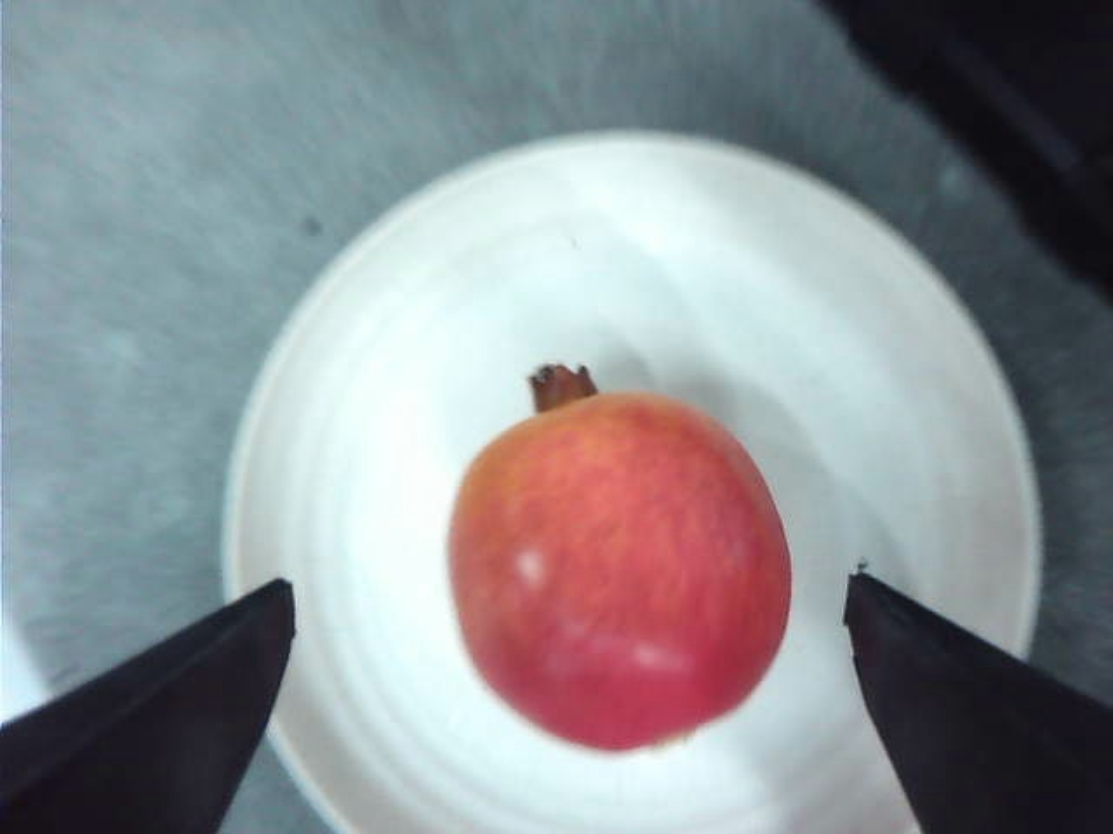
Of the pomegranate and the white plate, the one in front from the camera's view is the pomegranate.
Taking depth into account, the pomegranate near column 619, row 551 and the white plate near column 689, row 268 are 10 cm apart.
A gripper closing on the pomegranate needs an opening of about 7 cm.
